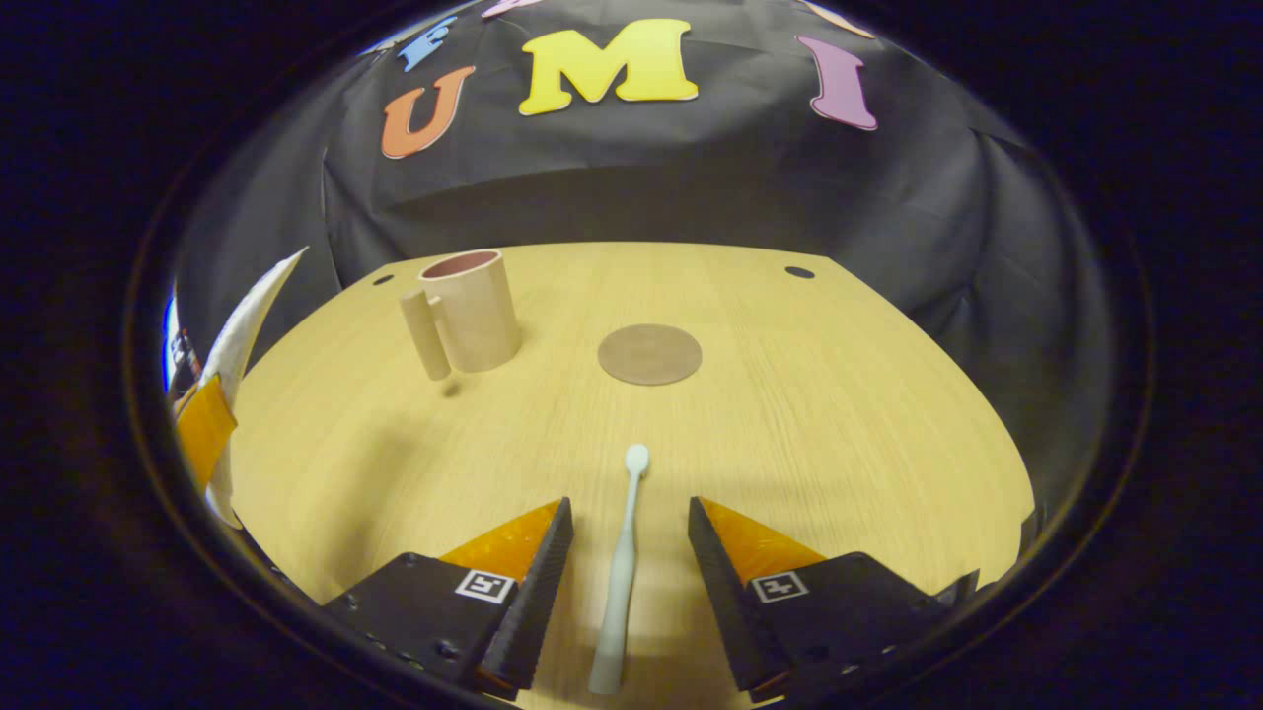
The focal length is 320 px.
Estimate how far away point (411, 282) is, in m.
0.490
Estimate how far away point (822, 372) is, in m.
0.253
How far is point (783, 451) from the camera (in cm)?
18.9
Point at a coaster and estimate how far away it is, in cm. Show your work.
Pixel: (646, 353)
Edge pixels: (598, 355), (701, 355)
Apparent size = 701 - 598 = 103 px
True size ~ 9.0 cm
Distance from the camera = focal length * true size / apparent size = 320 * 9.0 / 103 = 28.0 cm
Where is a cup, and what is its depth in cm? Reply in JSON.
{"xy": [458, 312], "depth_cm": 21.7}
